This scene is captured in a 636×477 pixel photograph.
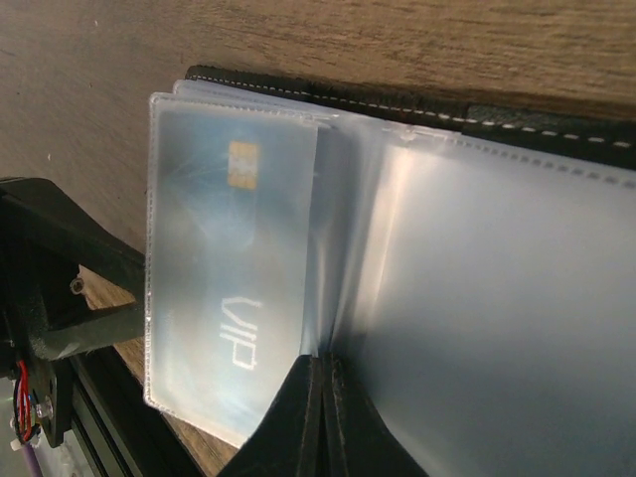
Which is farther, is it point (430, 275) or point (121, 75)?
point (121, 75)

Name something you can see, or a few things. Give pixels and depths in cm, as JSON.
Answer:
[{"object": "card holder", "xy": [477, 298], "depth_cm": 7.0}, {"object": "credit card", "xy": [230, 268], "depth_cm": 9.9}, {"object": "desk", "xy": [298, 40], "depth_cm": 9.9}]

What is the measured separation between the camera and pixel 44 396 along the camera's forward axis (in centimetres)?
26.9

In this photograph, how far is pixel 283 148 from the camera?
0.086 meters

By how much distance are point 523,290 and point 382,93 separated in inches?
1.93

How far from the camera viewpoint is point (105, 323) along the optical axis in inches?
4.97

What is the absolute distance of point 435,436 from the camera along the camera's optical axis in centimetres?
7.8

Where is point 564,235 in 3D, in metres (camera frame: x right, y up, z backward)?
(0.039, 0.001, -0.060)

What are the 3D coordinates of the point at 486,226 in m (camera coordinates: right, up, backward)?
(0.030, 0.002, -0.068)

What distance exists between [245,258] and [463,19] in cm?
6.9

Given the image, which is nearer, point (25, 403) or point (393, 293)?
point (393, 293)

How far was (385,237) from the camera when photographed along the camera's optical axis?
8.0 cm

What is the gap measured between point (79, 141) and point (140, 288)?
0.139m

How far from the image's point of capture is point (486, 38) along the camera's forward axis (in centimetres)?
6.9

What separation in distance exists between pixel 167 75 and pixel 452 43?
10.9cm

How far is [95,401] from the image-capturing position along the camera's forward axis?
8.84 inches

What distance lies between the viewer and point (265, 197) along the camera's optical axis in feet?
0.296
